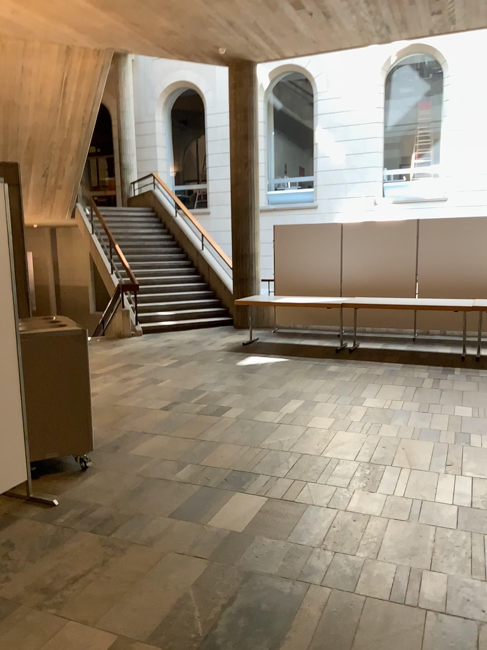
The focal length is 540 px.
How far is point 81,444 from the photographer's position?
12.8ft

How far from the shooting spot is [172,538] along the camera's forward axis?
2887mm

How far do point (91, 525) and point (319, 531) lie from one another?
127 centimetres

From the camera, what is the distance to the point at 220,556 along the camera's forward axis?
2707 mm

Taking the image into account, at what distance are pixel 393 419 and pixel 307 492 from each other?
1584mm

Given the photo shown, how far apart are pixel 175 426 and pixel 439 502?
230 cm

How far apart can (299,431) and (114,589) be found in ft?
7.53

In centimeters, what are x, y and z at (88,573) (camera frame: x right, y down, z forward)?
(-74, 122, 259)

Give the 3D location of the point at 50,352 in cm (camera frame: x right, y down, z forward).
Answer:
(-129, 24, 364)

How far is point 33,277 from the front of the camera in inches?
197

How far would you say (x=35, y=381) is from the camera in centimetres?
351

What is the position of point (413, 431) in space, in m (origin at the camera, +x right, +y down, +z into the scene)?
(1.39, 0.92, 4.38)

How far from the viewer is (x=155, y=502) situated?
10.8 feet

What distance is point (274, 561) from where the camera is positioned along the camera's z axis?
8.71 ft

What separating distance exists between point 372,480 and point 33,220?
11.9 feet

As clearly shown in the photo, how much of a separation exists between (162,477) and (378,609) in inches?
70.2

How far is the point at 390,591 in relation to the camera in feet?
7.89

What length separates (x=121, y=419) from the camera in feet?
16.1
